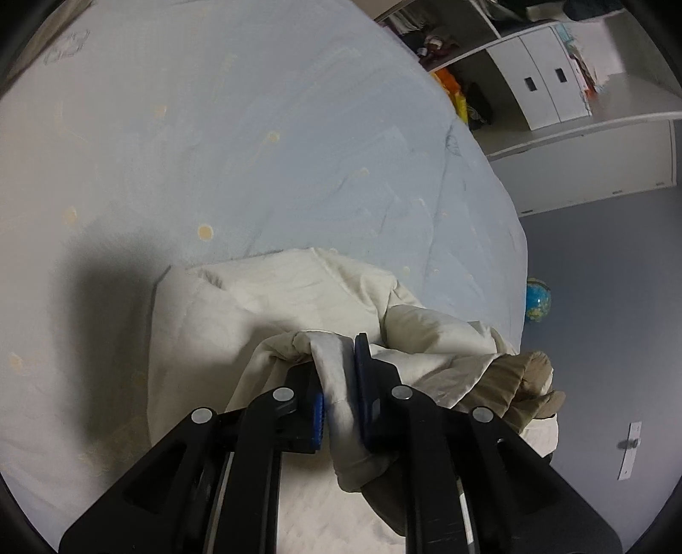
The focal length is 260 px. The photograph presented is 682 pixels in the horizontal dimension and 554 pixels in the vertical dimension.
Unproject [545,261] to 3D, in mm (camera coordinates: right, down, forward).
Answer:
(1589, -150, 1586)

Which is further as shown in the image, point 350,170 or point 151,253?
point 350,170

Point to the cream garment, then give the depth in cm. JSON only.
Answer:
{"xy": [299, 298], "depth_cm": 18.2}

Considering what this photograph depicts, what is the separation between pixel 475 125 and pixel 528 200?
0.977 meters

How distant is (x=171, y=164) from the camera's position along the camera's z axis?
15.1 centimetres

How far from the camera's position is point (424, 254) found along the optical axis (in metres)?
0.339

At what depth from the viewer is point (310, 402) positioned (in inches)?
2.98

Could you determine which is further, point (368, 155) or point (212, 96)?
point (368, 155)

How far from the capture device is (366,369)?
0.089m

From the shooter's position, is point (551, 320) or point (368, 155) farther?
point (551, 320)

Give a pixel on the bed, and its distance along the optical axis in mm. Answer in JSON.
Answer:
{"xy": [213, 128], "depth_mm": 174}

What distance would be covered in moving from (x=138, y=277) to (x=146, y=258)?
1.4 cm

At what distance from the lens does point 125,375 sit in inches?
4.51

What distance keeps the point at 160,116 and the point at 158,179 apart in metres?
0.062

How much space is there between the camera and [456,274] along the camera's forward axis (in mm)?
398

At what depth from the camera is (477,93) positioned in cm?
118.7

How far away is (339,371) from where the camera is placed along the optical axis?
9.0 centimetres

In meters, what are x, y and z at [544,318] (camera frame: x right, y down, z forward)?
(1.421, 0.271, 1.412)

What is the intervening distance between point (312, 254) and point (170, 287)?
11.0 cm
